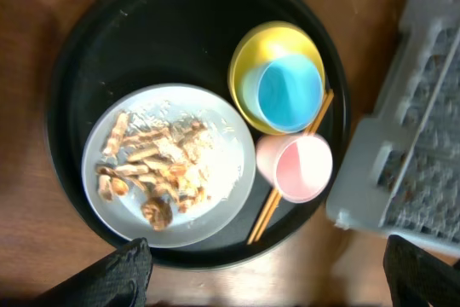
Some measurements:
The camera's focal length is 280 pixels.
After exchanging the two side halves of this picture, would the right half contain the part of the black tray at 143,43? yes
Does dragging the black tray at 143,43 leftward take it away from the middle of the image? yes
